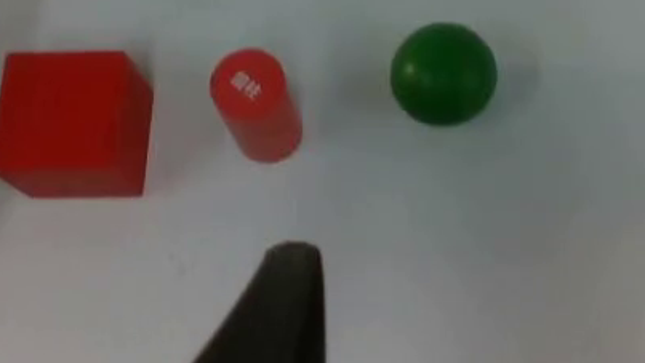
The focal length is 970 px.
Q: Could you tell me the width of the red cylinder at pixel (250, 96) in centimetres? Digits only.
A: 2.7
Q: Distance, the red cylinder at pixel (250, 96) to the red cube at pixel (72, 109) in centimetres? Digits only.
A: 7.2
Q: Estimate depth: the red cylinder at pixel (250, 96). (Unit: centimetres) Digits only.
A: 36.8
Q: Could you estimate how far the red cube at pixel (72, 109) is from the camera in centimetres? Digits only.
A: 38.1
